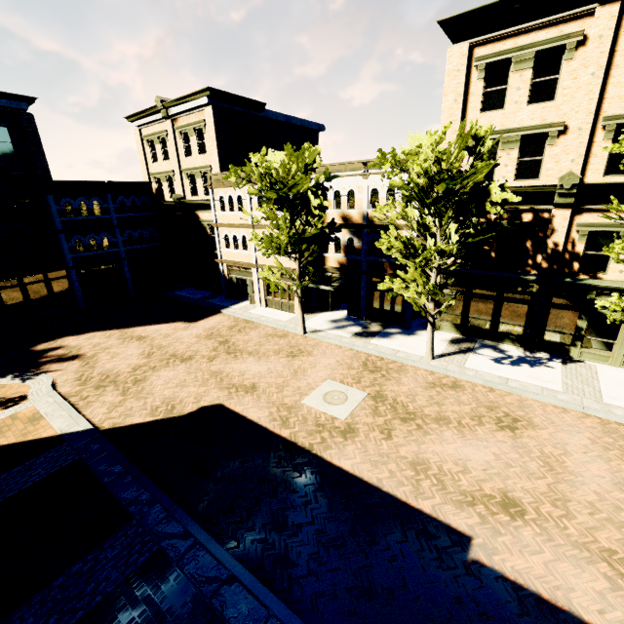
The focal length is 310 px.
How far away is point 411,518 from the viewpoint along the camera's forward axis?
8.19m

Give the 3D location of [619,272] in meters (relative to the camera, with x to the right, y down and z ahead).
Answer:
(13.16, -1.69, 13.34)

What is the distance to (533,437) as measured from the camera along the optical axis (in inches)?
421

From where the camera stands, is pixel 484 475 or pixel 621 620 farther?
pixel 484 475

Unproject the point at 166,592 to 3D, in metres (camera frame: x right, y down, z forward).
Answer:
(-3.15, 6.05, 6.73)

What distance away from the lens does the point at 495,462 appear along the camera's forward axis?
384 inches

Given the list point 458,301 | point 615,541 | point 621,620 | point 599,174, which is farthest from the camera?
point 458,301

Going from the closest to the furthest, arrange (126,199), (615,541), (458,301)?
(615,541) < (458,301) < (126,199)

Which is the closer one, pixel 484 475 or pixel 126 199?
pixel 484 475

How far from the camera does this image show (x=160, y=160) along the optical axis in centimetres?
2716

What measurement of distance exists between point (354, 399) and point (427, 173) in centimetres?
928

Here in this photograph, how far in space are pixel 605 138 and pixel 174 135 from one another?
2700 centimetres

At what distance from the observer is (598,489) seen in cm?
876

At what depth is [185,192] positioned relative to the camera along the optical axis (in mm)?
26578

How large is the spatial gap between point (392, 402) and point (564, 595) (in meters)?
6.93

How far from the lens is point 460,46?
14.0 metres

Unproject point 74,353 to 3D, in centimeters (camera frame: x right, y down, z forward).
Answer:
(-1374, 240, 1806)

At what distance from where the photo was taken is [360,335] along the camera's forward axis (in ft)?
61.0

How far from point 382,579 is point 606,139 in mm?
17250

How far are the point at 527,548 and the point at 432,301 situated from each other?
958 cm

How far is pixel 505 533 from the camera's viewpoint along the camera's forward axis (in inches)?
305

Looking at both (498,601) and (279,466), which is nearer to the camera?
(498,601)

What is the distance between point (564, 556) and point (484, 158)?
13452 millimetres
